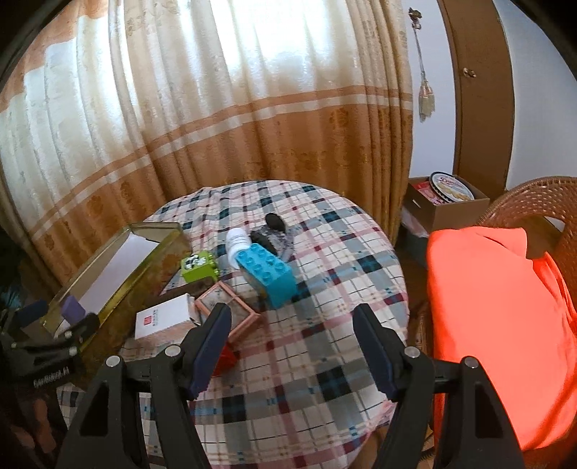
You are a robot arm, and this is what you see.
What distance separates the point at 463,141 from the camera in centimetres? No need to be exact. Answer in JSON. -> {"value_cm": 86}
What's farther from the viewpoint: the point at 172,225 or the point at 336,380? Answer in JSON. -> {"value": "point at 172,225"}
In the actual world, the point at 463,141 is how far from the point at 230,159 in centimetres? No need to be exact. Answer in JSON. -> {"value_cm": 124}
Based on this photo, what's the distance between the point at 238,422 and the point at 172,225 in centimetres? No need to be exact. Answer in JSON. -> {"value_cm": 29}
What's the camera's distance to the point at 109,180 in centimetres? No need to be exact. Answer in JSON. -> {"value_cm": 52}
Now find how far the point at 347,425 is from the point at 336,380. Answer in centimetres. No need to be exact. Answer in JSON. -> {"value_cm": 4}
The point at 347,425: less than 6 cm from camera? Answer in JSON. -> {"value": false}
Is it the case that the point at 230,159 lies farther from the camera than the point at 238,422? Answer in JSON. -> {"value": true}
